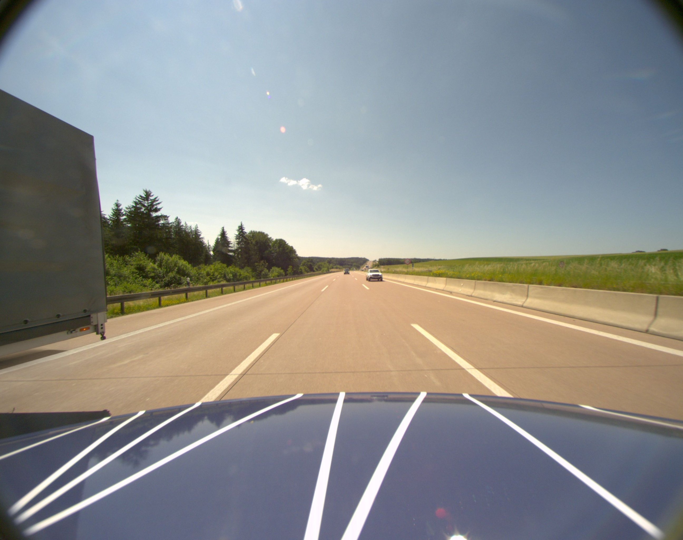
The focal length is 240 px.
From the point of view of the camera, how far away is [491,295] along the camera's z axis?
10.7 metres

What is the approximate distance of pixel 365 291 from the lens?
17467mm

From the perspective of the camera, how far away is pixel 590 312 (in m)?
6.34

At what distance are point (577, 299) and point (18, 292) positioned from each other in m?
10.7

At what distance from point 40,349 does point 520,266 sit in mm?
13145

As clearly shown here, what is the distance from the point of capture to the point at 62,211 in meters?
2.67

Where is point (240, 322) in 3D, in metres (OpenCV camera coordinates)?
(-3.46, 1.67, 8.11)

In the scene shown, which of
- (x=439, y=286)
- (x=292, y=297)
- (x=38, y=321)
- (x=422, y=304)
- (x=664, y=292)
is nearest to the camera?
(x=38, y=321)

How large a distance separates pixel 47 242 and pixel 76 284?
1.72 ft

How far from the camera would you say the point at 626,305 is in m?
5.60

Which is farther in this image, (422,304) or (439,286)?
(439,286)

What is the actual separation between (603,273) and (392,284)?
1707 cm

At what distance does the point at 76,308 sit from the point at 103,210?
1.26 m

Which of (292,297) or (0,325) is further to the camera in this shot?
(292,297)

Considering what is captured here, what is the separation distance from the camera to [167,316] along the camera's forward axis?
946 cm

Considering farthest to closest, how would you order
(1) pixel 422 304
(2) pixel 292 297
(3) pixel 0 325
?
(2) pixel 292 297 → (1) pixel 422 304 → (3) pixel 0 325

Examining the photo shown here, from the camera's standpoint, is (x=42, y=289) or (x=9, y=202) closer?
(x=9, y=202)

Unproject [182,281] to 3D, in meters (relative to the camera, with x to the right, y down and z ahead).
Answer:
(-28.24, 1.52, 42.21)

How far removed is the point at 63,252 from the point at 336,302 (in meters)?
10.0

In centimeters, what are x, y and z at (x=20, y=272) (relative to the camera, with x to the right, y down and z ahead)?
(-309, 0, 230)

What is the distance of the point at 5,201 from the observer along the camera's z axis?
7.28 ft

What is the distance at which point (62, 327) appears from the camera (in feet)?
8.57

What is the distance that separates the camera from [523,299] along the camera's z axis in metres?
8.74
